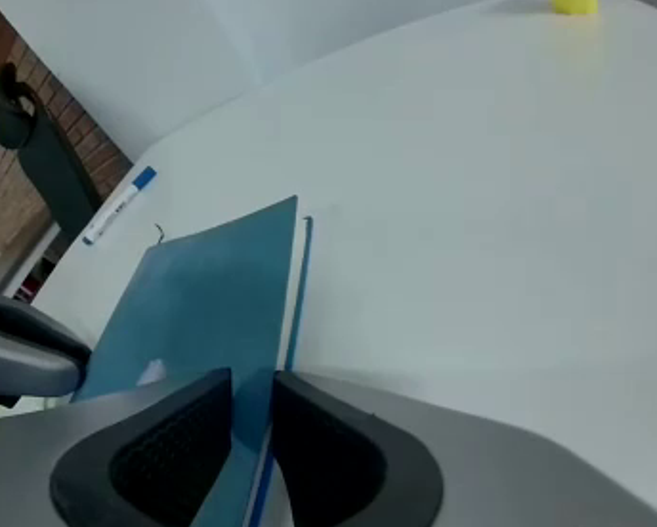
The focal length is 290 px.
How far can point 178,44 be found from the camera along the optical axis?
29.1 centimetres

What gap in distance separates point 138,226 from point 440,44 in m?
0.35

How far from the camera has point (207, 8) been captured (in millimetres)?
257

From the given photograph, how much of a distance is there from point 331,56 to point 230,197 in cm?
26.9

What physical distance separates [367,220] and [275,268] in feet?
0.17

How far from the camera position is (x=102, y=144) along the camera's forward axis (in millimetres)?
602

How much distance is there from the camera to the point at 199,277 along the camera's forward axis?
0.15m

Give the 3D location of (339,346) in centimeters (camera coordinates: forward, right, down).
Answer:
(11.7, 0.5, 3.3)

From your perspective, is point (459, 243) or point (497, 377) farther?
point (459, 243)

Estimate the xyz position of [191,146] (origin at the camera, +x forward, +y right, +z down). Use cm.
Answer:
(32.7, -17.3, -15.3)

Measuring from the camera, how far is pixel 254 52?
0.33m

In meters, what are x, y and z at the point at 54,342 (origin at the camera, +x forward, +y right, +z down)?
(0.142, -0.183, 0.062)

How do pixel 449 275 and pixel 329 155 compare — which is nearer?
pixel 449 275

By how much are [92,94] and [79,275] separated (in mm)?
345

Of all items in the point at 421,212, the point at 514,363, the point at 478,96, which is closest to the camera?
the point at 514,363

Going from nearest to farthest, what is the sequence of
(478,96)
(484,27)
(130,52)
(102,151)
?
(478,96), (484,27), (130,52), (102,151)

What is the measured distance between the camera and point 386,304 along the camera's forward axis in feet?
0.39

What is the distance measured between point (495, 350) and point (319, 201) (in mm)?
120

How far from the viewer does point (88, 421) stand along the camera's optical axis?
0.06m

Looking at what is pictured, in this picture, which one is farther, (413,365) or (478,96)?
(478,96)

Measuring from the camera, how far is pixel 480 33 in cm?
21.5

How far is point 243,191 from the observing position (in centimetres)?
21.2

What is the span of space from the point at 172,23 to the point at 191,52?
1.86 inches
